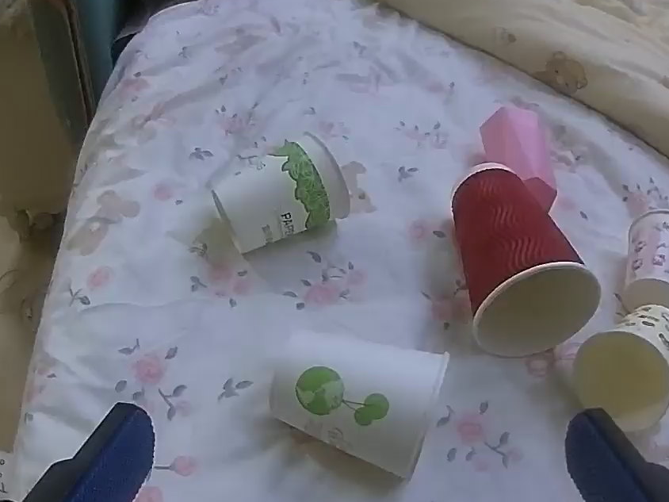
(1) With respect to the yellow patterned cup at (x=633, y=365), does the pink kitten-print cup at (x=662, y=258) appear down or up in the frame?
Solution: Up.
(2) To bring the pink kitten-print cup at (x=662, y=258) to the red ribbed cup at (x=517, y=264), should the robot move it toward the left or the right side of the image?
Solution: Left.
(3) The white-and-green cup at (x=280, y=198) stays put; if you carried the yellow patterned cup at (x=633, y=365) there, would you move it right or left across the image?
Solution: Left.
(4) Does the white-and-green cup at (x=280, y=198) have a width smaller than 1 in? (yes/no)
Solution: No.
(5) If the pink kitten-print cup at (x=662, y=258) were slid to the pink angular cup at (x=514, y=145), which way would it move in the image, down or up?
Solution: Up.
